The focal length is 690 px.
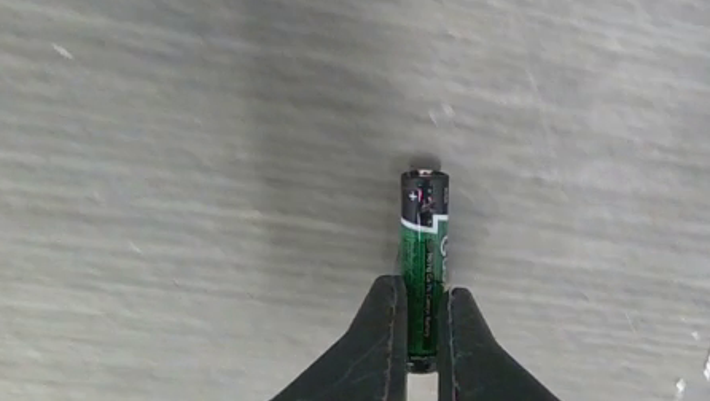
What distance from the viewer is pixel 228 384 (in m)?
0.168

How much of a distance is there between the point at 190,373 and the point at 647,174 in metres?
0.115

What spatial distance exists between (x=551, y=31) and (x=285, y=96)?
5.5cm

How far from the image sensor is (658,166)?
0.146 metres

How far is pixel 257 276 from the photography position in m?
0.157

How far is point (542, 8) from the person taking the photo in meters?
0.133

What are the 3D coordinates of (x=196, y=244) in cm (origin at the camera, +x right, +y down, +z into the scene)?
(-3.3, 1.0, 15.3)

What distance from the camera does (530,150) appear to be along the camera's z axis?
0.145 m

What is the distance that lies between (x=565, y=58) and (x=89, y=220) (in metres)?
0.104

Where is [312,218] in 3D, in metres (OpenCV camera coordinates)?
(-0.009, 0.004, 0.151)

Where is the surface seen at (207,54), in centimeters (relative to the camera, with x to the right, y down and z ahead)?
(-2.8, -2.8, 13.7)

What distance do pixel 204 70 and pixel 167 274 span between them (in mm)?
47

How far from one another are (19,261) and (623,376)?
14.4 cm

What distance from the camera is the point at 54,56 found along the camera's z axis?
0.137 metres

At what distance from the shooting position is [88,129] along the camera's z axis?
14.3 cm

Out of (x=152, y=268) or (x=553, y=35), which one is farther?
(x=152, y=268)

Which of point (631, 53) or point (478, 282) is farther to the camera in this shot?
point (478, 282)

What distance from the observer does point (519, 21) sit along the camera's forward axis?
134mm

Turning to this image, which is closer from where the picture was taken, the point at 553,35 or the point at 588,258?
the point at 553,35

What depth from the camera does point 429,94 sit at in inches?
5.51
